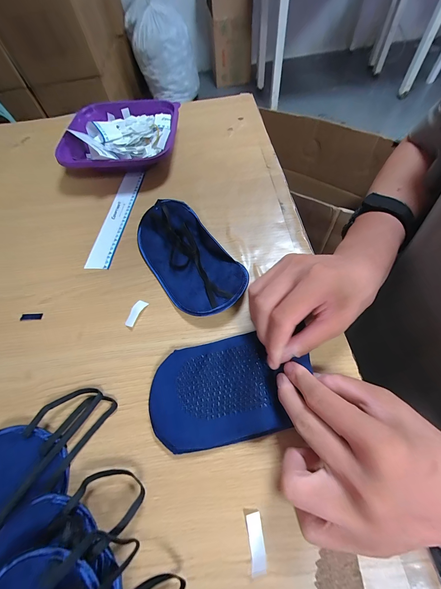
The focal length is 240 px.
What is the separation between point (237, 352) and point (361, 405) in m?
0.107

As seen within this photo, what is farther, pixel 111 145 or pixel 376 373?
pixel 111 145

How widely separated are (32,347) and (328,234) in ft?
2.246

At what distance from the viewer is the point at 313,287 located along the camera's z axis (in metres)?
0.182

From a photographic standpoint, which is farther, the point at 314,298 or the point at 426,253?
the point at 426,253

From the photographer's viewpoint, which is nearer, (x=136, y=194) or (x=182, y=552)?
(x=182, y=552)

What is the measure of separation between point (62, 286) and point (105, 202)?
0.151 m

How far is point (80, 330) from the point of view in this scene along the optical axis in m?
0.268

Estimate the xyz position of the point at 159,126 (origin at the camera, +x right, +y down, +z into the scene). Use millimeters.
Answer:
(-99, -273, 391)

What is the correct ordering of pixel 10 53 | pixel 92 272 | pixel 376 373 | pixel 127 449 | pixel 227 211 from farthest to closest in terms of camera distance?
1. pixel 10 53
2. pixel 227 211
3. pixel 92 272
4. pixel 376 373
5. pixel 127 449

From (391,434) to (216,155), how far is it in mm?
435

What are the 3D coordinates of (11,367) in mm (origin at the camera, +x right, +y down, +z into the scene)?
(-217, 76, 250)

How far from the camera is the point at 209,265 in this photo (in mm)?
291

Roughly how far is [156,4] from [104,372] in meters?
2.243

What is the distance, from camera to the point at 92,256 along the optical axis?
1.036ft

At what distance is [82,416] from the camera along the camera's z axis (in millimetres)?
221

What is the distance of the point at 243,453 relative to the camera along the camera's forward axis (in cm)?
20.2

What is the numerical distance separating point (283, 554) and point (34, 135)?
2.334ft

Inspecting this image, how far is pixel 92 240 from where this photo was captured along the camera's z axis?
1.101ft

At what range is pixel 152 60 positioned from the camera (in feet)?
5.165

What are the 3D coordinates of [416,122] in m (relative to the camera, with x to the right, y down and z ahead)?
(1.529, -1.340, 1.881)

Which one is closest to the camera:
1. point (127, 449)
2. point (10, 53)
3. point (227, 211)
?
point (127, 449)

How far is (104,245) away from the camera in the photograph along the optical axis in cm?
32.5
